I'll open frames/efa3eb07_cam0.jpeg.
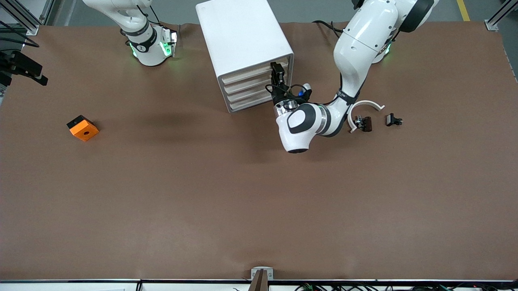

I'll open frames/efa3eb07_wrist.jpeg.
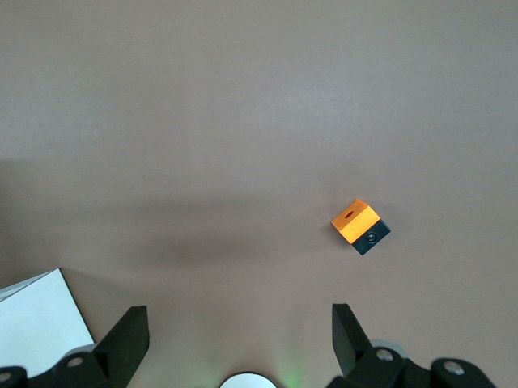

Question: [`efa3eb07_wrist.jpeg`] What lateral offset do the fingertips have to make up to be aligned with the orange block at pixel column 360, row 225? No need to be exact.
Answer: right by 195 mm

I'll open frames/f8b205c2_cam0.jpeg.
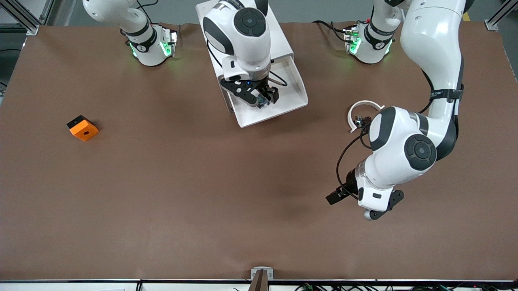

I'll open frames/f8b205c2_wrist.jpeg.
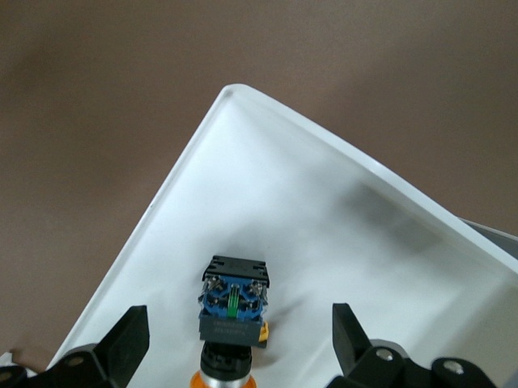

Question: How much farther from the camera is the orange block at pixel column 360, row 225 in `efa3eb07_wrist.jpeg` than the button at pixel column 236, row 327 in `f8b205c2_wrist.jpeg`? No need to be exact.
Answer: 405 mm

